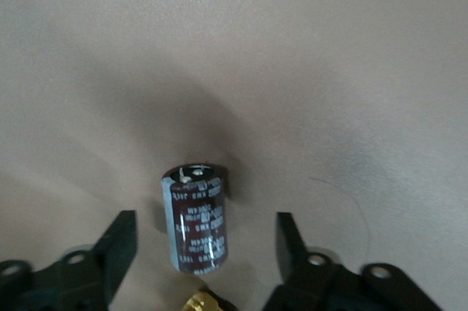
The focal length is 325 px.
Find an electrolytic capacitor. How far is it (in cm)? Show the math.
Position in the image: (195, 220)
Opposite edges: (194, 163), (194, 274)
Span in pixels = 274 − 163 = 111 px
Physical span ≈ 5.3 cm
Depth = focal length × physical span ÷ span in pixels = 325 × 5.3 ÷ 111 = 15.5 cm
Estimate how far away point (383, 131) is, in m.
0.17
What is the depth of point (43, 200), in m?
0.18
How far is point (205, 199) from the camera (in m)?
0.15
